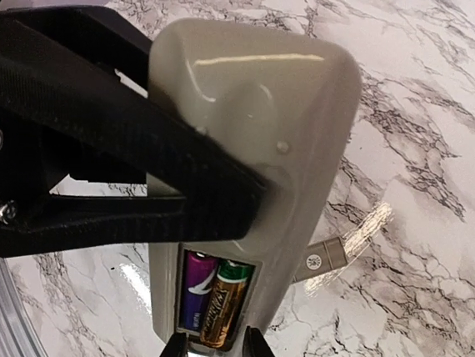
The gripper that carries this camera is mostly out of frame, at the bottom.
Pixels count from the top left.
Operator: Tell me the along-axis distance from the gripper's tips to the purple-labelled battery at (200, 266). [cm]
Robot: 0.6 cm
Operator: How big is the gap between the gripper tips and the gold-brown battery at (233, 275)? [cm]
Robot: 3.0 cm
